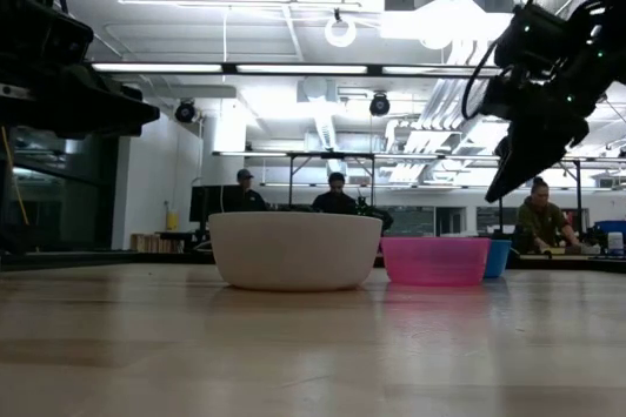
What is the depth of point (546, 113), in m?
0.361
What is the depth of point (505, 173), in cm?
43.1
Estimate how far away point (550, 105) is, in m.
0.361
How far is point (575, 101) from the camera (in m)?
0.420
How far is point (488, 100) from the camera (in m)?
0.440
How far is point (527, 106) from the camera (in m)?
0.368
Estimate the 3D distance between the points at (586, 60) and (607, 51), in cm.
2.2
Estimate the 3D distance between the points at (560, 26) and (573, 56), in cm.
4.8
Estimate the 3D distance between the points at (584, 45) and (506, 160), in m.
0.157
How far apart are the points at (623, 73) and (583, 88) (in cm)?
6.1
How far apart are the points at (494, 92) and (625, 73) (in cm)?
14.7
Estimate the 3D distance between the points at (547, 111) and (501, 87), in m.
0.075
